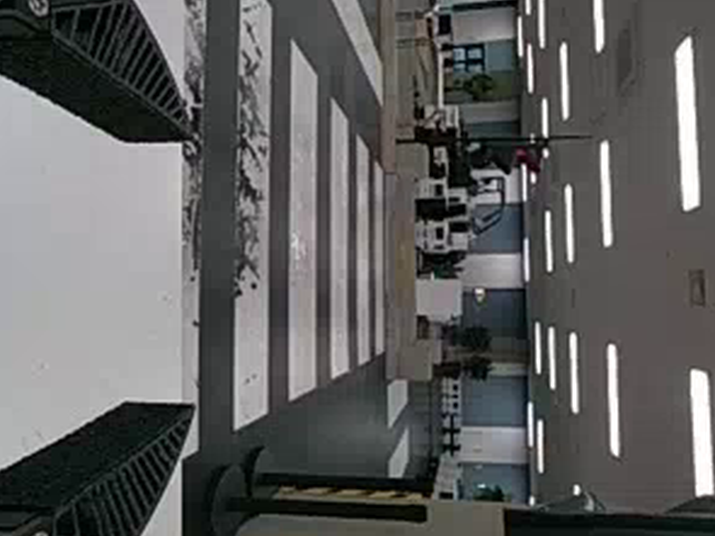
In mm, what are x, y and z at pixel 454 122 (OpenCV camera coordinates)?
(1744, -2608, 9380)

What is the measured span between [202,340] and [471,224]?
9.059 meters

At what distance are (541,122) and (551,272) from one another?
3.265 m

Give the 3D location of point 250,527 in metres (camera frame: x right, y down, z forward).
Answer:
(-0.490, 1.199, 2.438)

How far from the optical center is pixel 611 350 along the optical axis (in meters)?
5.970

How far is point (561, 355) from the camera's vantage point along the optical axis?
934.0 cm

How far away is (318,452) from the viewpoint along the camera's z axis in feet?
12.214

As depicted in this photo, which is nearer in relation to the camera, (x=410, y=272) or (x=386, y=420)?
(x=386, y=420)

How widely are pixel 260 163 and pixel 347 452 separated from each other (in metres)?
2.819

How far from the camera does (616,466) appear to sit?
19.090 ft

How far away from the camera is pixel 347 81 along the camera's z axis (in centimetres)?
482.8

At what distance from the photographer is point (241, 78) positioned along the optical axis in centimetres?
260.5

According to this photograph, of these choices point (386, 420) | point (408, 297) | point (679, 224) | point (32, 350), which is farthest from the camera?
point (408, 297)

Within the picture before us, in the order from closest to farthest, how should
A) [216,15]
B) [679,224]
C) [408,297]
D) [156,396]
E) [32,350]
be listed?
[32,350], [156,396], [216,15], [679,224], [408,297]

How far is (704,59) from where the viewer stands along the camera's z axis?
3.546 metres

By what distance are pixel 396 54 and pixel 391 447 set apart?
5.117 metres

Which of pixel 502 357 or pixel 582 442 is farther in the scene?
pixel 502 357

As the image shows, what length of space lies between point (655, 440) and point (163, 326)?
5124 millimetres

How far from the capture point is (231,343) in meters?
2.453

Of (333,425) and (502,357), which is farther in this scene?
(502,357)

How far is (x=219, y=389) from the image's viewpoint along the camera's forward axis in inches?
91.39

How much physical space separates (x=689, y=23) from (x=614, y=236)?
2557 mm

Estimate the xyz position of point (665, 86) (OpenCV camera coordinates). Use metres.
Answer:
(2.616, -1.546, 4.341)
